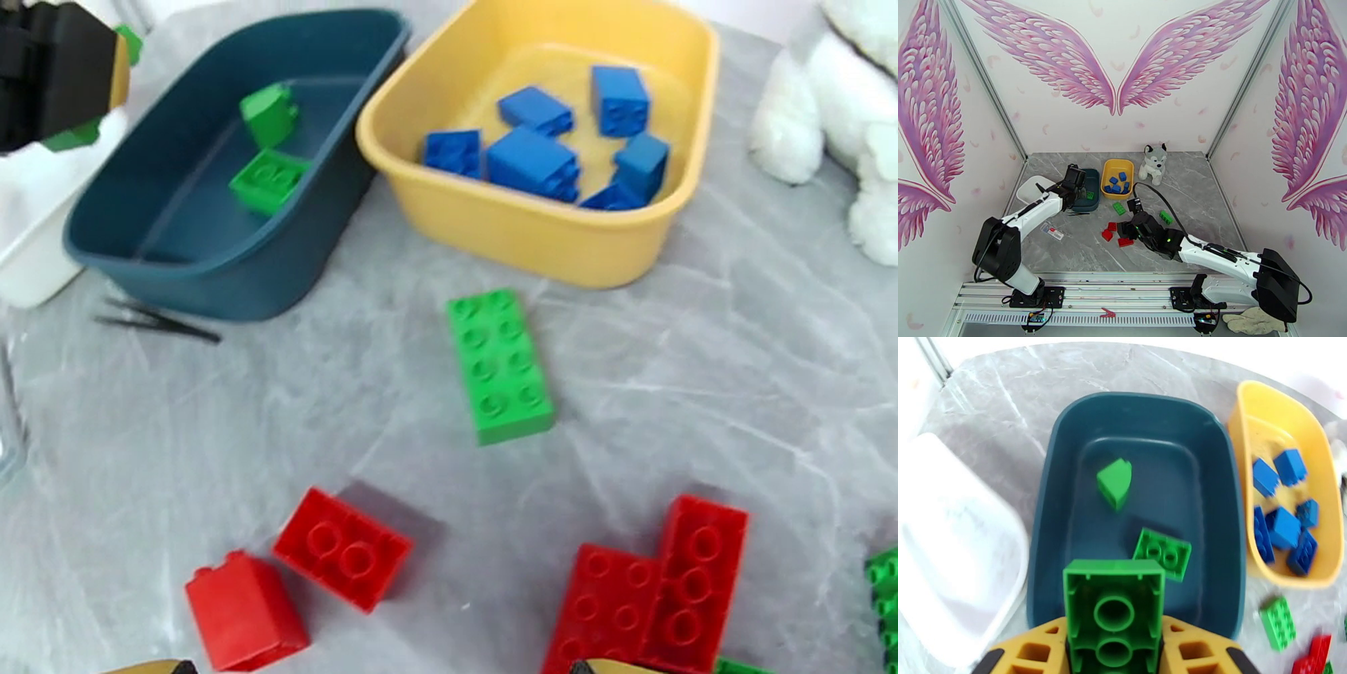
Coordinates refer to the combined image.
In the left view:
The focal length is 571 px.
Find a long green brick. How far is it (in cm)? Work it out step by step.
Pixel: (499, 363)
Edges: (462, 375), (539, 354)
Size in the image = √((539 − 462)² + (375 − 354)²) = 80 px
Actual size ≈ 3.3 cm
Depth = focal length × actual size / size in the image = 571 × 3.3 / 80 = 23.6 cm
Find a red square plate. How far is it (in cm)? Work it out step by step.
Pixel: (342, 546)
Edges: (320, 585), (363, 513)
Size in the image = √((363 − 320)² + (585 − 513)²) = 84 px
Actual size ≈ 3.2 cm
Depth = focal length × actual size / size in the image = 571 × 3.2 / 84 = 21.8 cm
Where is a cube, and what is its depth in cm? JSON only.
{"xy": [247, 612], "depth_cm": 20.0}
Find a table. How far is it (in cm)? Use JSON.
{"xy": [200, 430], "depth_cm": 27.6}
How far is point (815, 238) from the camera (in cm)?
23.5
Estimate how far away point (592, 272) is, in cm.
23.3
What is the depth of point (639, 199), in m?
0.25
